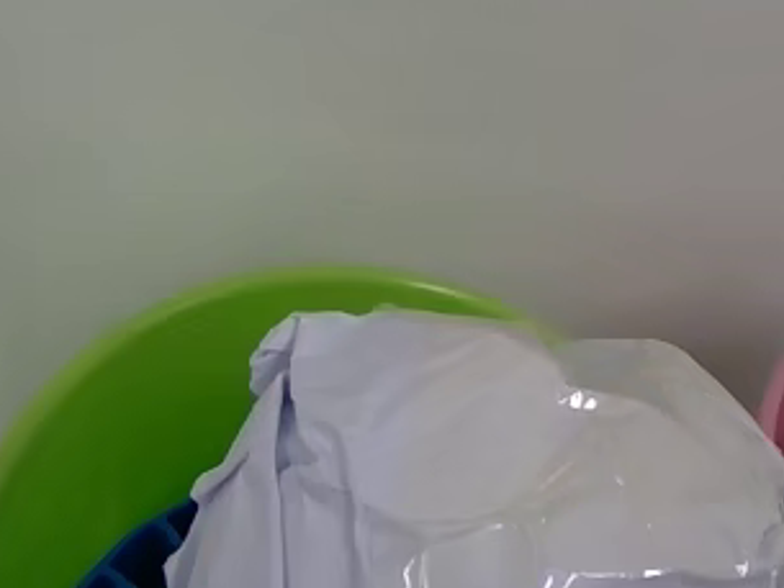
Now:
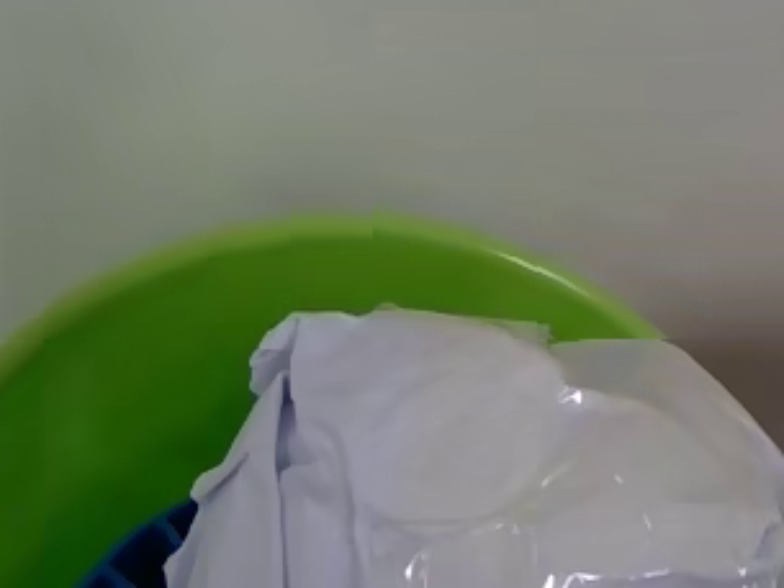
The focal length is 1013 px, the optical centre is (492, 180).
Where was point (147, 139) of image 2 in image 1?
[120, 245]
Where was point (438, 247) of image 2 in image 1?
[368, 281]
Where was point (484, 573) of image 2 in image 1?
moved
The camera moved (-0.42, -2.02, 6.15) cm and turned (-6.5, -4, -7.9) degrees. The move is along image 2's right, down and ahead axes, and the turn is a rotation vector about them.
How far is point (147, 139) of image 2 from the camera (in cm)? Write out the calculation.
Match in image 1: (120, 245)
Lens distortion: small
With the camera's turn undone = (120, 245) rotated by (6.5, 4, 7.9) degrees = (200, 84)
Disparity in y = 84 - 139 = -55 px
Pixels from centre = 84 - 180 = -96 px
Depth = (focal length * move down - pixels from centre * move ahead) / disparity = (1013 * (-2.02) - (-96) * 6.15) / (-55) = (-2046.26 - (-590.4)) / (-55) = -1455.86 / (-55) = 26.5 cm
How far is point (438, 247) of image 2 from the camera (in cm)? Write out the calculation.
Match in image 1: (368, 281)
Lens distortion: small
With the camera's turn undone = (368, 281) rotated by (6.5, 4, 7.9) degrees = (435, 153)
Disparity in y = 153 - 247 = -94 px
Pixels from centre = 153 - 180 = -27 px
Depth = (focal length * move down - pixels from centre * move ahead) / disparity = (1013 * (-2.02) - (-27) * 6.15) / (-94) = (-2046.26 - (-166.05)) / (-94) = -1880.21 / (-94) = 20.0 cm
